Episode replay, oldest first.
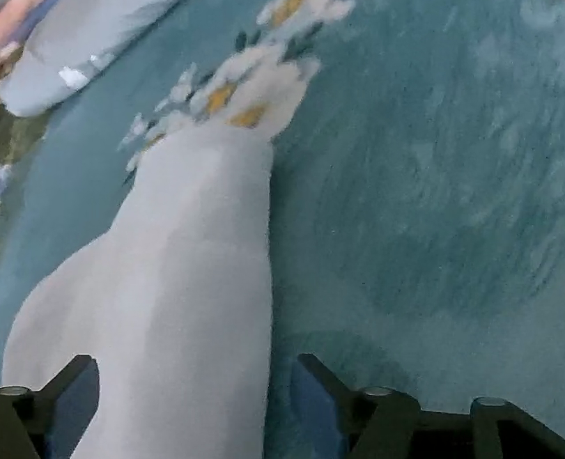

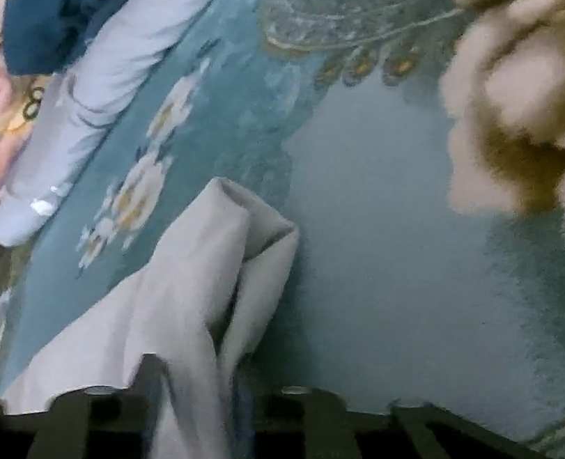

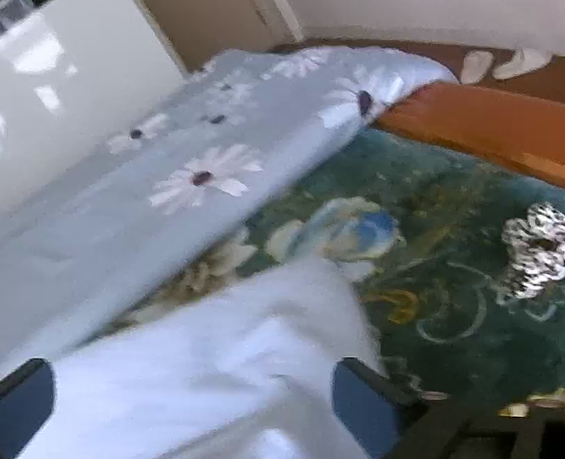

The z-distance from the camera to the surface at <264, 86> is 1.019 meters.
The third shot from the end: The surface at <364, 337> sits 0.167 meters from the camera.
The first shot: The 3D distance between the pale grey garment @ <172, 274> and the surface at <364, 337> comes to 0.068 meters.
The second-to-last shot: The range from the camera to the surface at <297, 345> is 0.173 meters.
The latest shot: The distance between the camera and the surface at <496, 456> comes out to 0.079 meters.
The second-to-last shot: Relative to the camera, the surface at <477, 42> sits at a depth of 0.159 meters.
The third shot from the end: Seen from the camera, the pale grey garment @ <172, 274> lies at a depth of 0.173 meters.
